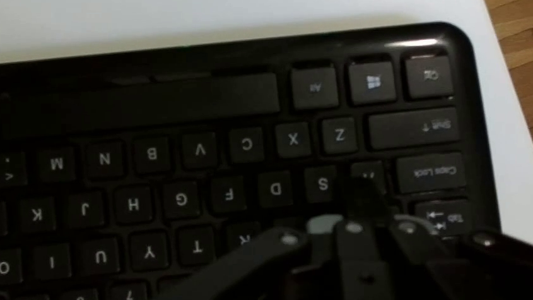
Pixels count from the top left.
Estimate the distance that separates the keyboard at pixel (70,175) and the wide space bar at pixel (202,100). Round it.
Roughly 6 centimetres.

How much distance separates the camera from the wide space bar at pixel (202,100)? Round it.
Roughly 19 centimetres.

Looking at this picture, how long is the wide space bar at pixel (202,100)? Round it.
Roughly 11 centimetres.

